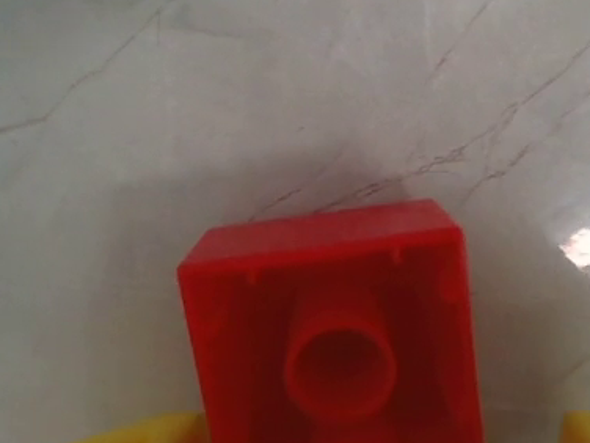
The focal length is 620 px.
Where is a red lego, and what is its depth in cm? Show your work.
Location: (330, 319)
Opposite edges: (208, 416), (475, 391)
Span in the image = √((475 - 208)² + (416 - 391)²) = 268 px
Real span ≈ 3.2 cm
Depth = focal length × real span / span in the image = 620 × 3.2 / 268 = 7.4 cm
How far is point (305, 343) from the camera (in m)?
0.070
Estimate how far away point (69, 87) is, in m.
0.083
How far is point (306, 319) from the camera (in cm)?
7.0
